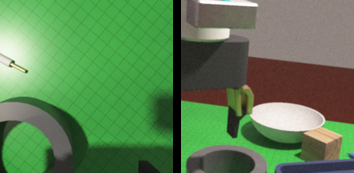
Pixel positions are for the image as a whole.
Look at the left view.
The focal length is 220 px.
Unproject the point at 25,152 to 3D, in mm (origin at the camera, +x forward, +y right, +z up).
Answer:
(238, -68, -74)

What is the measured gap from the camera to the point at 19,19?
0.230 m

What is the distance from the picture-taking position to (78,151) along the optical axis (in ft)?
0.798

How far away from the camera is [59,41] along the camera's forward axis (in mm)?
235

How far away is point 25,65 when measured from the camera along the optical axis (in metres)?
0.233

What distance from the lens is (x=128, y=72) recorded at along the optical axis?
0.243 m

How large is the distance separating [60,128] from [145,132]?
0.349 feet

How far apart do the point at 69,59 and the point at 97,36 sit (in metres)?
0.039

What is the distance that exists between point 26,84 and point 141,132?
0.139 meters

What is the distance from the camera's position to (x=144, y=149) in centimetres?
24.9

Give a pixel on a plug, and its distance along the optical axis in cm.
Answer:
[2,58], 22.2 cm

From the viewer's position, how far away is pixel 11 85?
233 millimetres

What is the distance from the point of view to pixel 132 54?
24.2 cm

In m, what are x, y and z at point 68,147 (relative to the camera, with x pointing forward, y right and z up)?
(0.193, -0.016, -0.055)
